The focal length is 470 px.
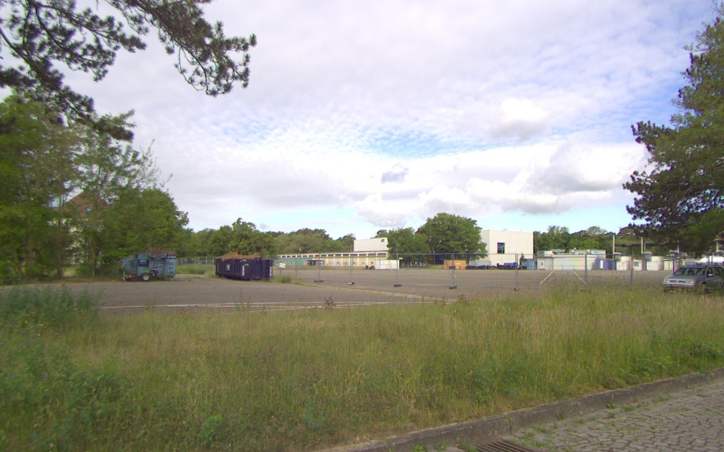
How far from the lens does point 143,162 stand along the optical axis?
98.0ft

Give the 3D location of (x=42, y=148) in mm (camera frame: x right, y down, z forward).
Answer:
(-17535, -4110, 25382)

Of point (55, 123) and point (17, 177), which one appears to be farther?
point (17, 177)

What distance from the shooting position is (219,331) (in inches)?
290

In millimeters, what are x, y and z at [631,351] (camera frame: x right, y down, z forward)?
(3874, 1755, 6948)

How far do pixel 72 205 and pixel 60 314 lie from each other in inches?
879

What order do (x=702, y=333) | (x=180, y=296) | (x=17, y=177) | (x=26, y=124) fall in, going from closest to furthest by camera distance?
(x=702, y=333)
(x=180, y=296)
(x=17, y=177)
(x=26, y=124)

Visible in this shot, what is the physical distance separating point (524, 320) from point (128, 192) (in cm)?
2433

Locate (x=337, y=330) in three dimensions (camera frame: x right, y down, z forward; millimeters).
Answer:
(-403, 1661, 7682)

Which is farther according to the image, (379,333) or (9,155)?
(9,155)

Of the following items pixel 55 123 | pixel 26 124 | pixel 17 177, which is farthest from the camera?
pixel 26 124

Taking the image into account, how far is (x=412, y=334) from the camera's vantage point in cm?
797

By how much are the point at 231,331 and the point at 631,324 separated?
6.14 m

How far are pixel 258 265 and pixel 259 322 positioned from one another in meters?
27.4

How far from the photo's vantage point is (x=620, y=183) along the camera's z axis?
31.1 m

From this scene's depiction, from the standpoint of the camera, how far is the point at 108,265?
32.5 m

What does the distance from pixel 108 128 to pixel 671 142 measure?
2332 centimetres

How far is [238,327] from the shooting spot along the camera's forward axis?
7.69 metres

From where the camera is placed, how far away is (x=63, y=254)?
26.6 meters

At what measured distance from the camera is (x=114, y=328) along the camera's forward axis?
24.6 ft

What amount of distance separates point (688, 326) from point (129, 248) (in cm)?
2755

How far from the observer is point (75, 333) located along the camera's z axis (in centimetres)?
687

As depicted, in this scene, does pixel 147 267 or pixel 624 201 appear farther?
pixel 624 201
